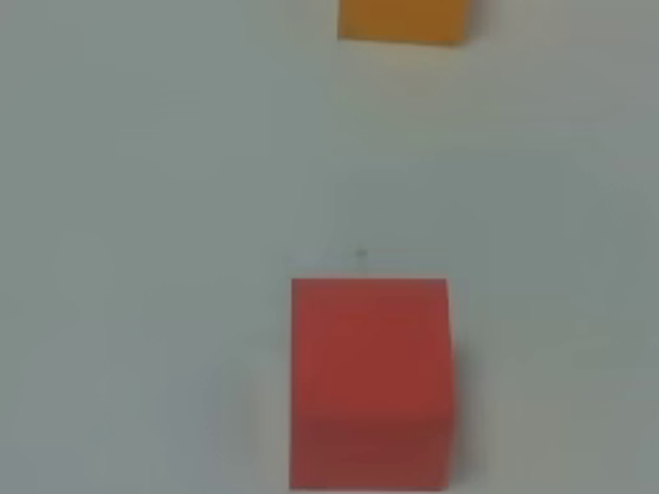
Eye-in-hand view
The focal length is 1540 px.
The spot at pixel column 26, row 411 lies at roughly 40.9 centimeters from the camera.
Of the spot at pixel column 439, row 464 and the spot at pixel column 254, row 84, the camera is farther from the spot at pixel column 254, row 84.
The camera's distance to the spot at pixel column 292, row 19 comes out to 51.4 centimeters.
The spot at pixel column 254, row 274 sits 44.4 centimeters from the camera.
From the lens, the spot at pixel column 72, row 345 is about 42.4 centimeters away.
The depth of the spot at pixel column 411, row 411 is 37.0 centimeters.
